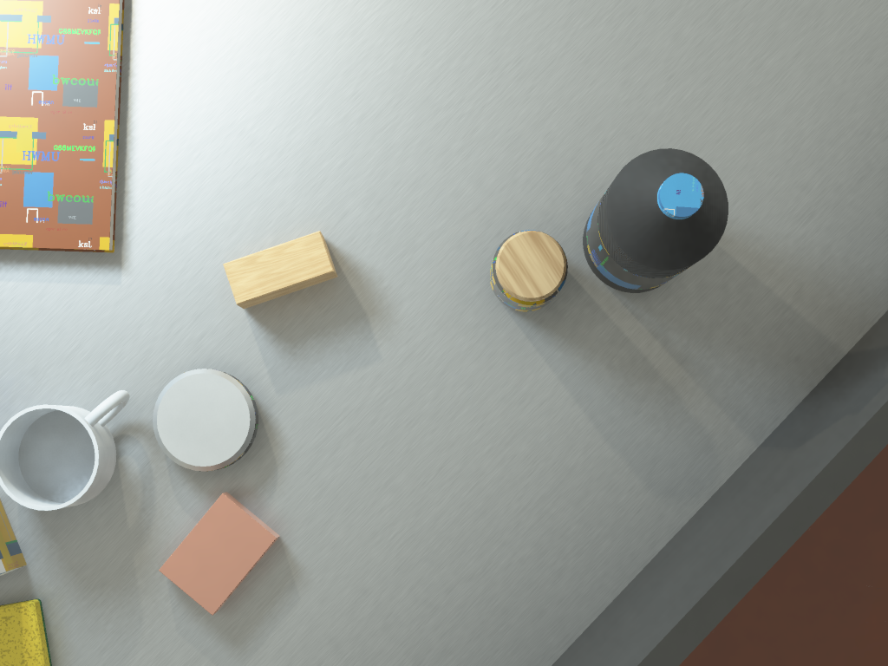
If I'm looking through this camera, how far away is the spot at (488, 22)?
Close to 1.58 m.
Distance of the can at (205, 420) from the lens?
About 1.53 m.
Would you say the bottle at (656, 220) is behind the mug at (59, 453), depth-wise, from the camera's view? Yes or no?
No.
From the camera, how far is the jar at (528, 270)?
Its depth is about 1.46 m.
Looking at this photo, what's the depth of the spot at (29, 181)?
Somewhere near 1.55 m.
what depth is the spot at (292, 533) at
Roughly 1.56 m from the viewpoint.
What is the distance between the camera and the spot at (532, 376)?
Depth: 1.56 m.
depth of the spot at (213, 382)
It's 1.53 m away.
